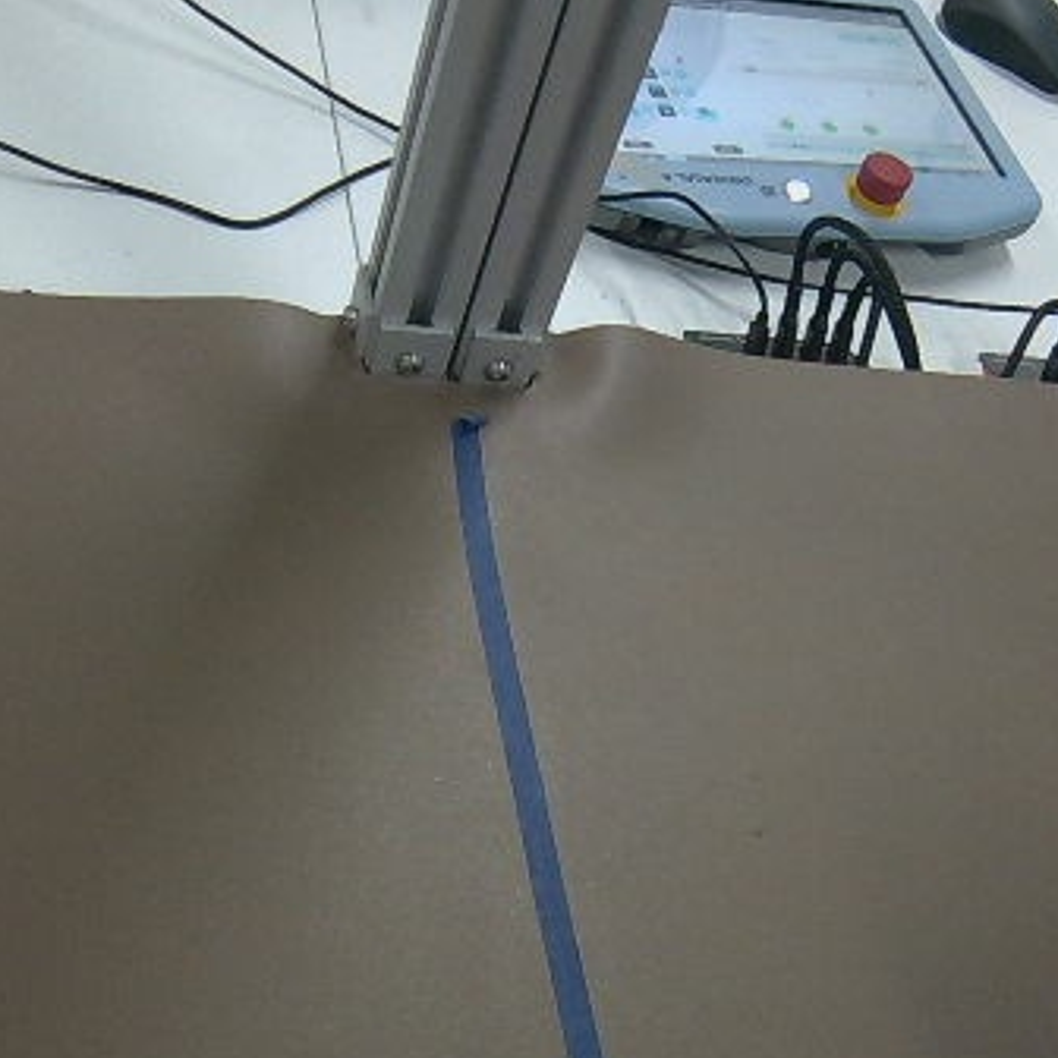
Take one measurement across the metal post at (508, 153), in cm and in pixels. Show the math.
Actual size ≈ 6.5 cm
Edge pixels: (403, 125), (604, 179)
Apparent size = √((604 − 403)² + (179 − 125)²) = 208 px
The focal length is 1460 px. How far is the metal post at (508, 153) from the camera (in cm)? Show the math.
Depth = focal length × actual size / apparent size = 1460 × 6.5 / 208 = 45.6 cm
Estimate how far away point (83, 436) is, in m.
0.470
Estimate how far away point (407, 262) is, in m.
0.479
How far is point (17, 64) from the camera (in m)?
0.712
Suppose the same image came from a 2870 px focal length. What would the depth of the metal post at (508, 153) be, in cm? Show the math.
Depth = focal length × actual size / apparent size = 2870 × 6.5 / 208 = 89.7 cm
